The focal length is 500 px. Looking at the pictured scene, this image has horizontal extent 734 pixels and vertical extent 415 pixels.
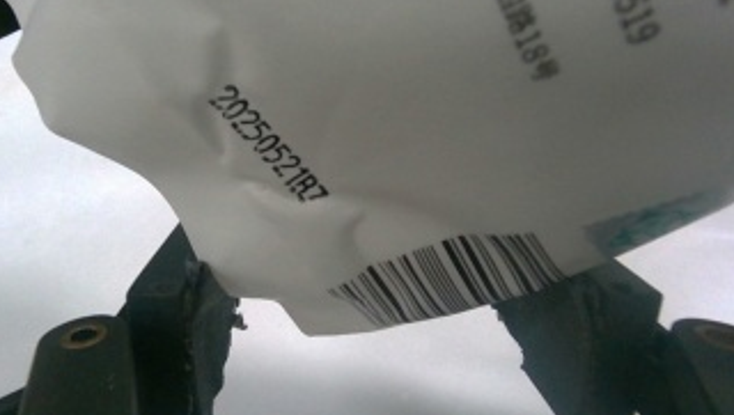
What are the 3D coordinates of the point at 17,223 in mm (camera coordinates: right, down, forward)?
(-150, 7, 201)

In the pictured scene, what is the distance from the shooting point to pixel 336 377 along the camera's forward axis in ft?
0.48

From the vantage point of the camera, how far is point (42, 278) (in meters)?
0.18

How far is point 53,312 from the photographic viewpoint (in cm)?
16.4

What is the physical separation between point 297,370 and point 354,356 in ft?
0.06

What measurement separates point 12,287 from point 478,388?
0.549 ft

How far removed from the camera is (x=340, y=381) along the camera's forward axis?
14.4cm

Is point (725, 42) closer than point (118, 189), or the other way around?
point (725, 42)

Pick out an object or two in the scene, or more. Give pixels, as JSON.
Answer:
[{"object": "packet", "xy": [414, 74]}]

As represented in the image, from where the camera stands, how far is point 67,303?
167 millimetres

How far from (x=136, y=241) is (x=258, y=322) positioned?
0.07 metres

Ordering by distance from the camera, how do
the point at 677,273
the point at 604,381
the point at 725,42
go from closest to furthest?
the point at 725,42
the point at 604,381
the point at 677,273

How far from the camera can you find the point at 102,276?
0.18 m

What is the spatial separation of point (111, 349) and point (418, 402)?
3.78 inches

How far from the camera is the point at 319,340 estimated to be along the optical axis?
0.15 meters

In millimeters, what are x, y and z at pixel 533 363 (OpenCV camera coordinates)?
(29, 27, 90)

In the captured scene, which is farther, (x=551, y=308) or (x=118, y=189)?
(x=118, y=189)

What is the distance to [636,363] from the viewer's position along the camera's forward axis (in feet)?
0.25
